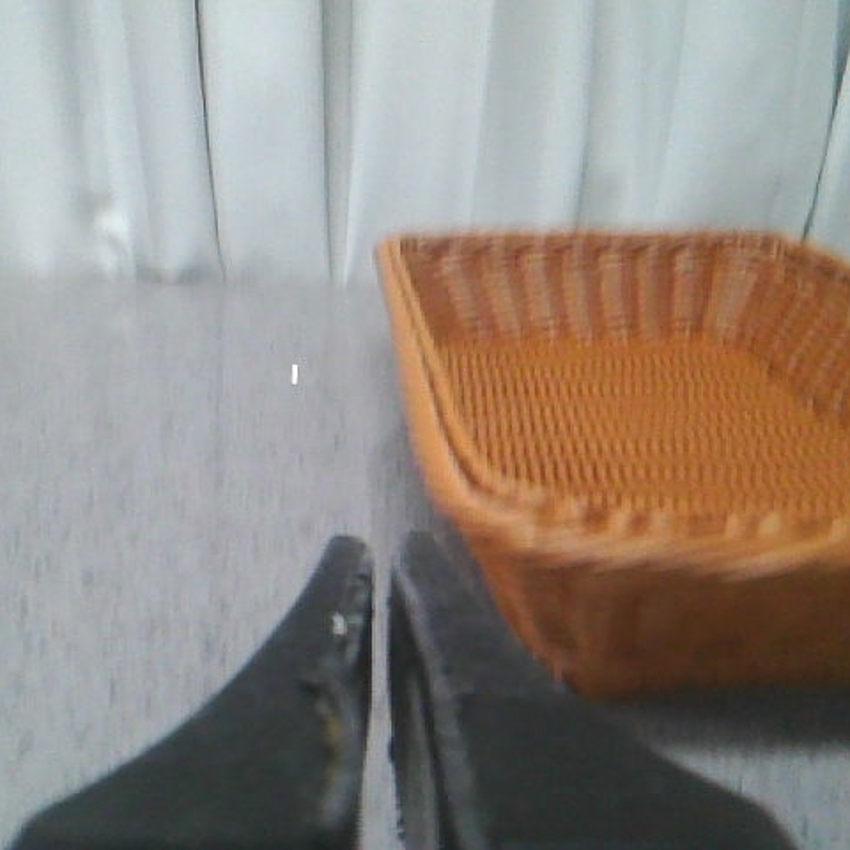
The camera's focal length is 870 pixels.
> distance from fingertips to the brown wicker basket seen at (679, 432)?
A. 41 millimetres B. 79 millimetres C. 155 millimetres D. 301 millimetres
D. 301 millimetres
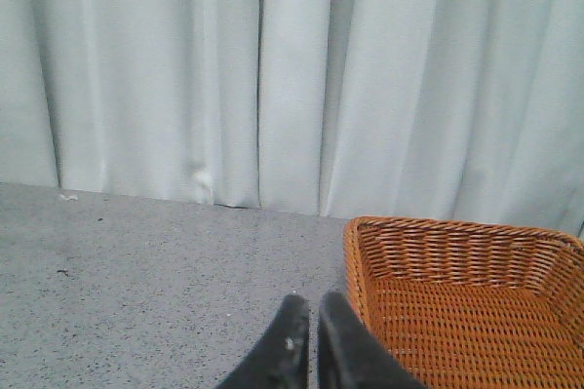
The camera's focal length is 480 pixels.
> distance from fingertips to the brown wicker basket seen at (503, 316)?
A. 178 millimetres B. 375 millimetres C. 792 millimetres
B. 375 millimetres
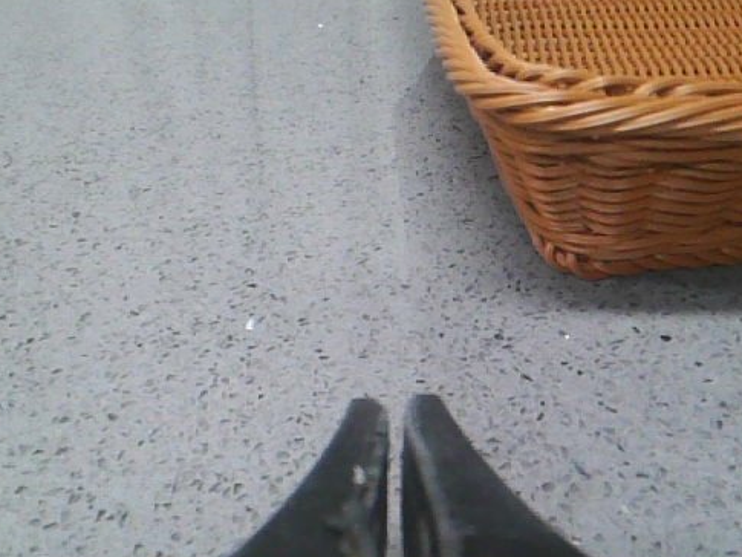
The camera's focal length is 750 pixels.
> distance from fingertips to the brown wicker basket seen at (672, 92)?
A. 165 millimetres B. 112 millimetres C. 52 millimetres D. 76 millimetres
B. 112 millimetres
